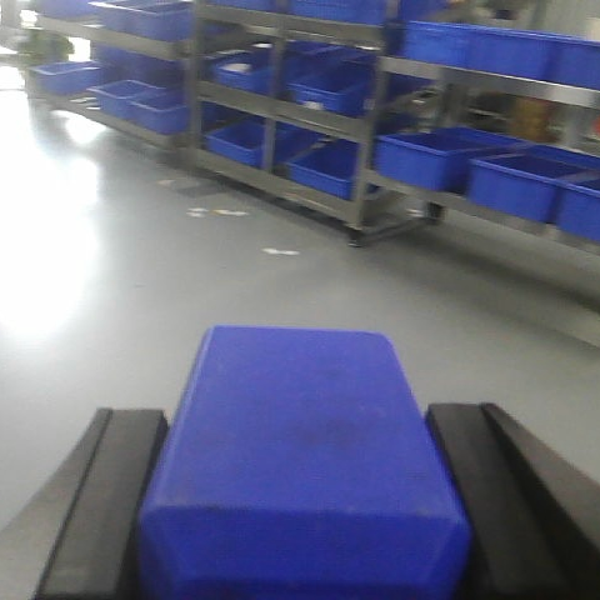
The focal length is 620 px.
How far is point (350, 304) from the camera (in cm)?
245.3
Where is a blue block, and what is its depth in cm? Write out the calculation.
Location: (300, 484)
Edges: (159, 463), (443, 463)
Span in pixels = 443 - 159 = 284 px
Real span: about 4.2 cm
Depth = focal length * real span / span in pixels = 620 * 4.2 / 284 = 9.2 cm
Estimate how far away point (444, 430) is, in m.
0.105
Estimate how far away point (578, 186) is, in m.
2.100
